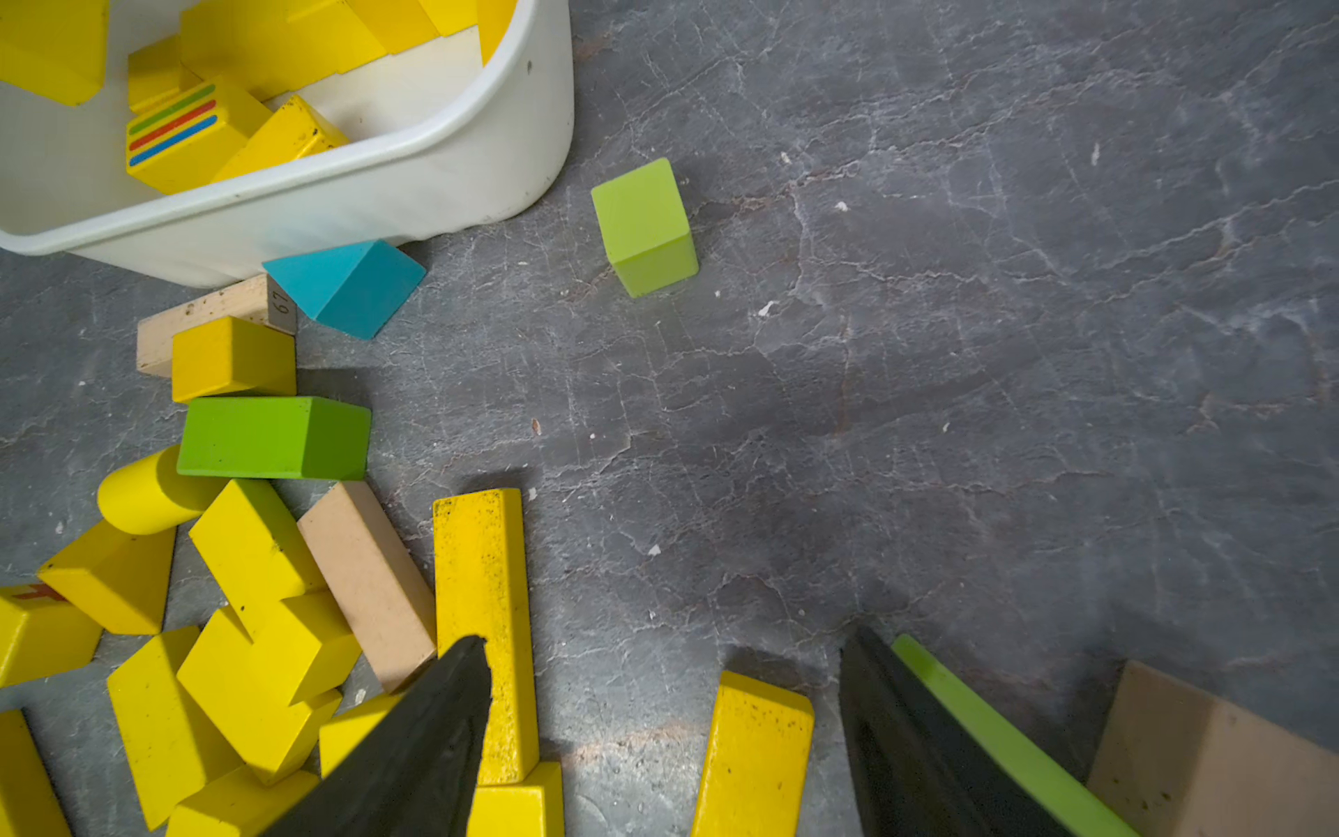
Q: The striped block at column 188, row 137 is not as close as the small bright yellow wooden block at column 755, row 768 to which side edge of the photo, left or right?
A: right
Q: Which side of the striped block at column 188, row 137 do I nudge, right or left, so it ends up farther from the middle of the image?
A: right
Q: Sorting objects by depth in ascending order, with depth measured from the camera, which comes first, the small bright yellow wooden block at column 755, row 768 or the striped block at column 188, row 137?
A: the small bright yellow wooden block
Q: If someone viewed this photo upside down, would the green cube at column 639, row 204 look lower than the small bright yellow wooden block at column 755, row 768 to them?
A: yes
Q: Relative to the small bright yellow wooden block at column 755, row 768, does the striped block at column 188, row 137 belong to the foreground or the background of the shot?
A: the background
